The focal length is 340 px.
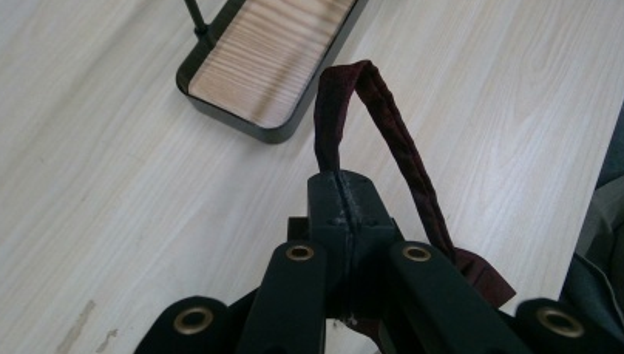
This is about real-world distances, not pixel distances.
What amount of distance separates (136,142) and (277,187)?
123 millimetres

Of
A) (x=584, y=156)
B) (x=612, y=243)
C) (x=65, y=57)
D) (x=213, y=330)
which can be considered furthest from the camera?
(x=612, y=243)

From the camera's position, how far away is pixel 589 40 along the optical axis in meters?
0.293

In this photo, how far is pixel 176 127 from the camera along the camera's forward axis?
0.905 feet

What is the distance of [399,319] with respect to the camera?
0.242ft

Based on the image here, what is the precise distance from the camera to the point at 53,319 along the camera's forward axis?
0.234m

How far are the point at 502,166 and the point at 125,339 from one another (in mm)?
306

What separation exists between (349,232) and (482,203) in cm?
20.9

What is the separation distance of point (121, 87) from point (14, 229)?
0.139m

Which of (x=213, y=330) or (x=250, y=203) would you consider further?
(x=250, y=203)

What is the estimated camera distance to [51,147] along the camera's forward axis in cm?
27.2

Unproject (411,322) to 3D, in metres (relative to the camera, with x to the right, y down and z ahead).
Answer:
(0.019, 0.028, 0.064)

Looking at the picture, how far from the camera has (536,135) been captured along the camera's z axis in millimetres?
269

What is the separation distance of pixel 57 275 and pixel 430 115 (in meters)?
0.312

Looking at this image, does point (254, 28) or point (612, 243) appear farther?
point (612, 243)

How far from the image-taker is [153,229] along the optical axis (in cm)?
25.1

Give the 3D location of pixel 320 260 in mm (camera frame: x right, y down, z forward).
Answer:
(2, 18, 72)

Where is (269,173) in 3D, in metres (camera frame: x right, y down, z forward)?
(-0.033, -0.002, 0.263)

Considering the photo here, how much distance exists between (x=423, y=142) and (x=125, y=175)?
0.785 ft

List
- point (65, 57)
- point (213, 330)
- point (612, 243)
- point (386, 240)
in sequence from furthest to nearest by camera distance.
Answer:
point (612, 243), point (65, 57), point (386, 240), point (213, 330)

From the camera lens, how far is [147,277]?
0.793ft

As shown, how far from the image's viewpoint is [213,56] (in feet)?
0.928
